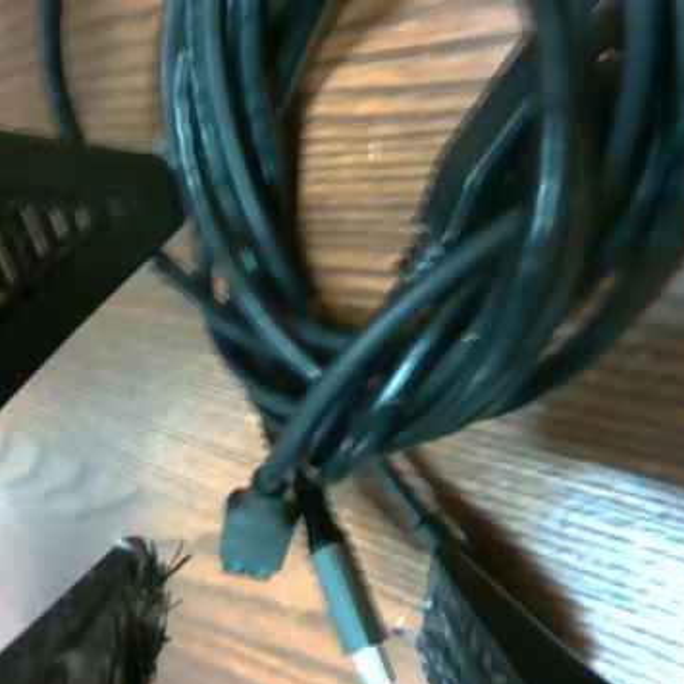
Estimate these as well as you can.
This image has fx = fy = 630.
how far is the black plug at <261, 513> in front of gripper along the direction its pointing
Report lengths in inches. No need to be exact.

1

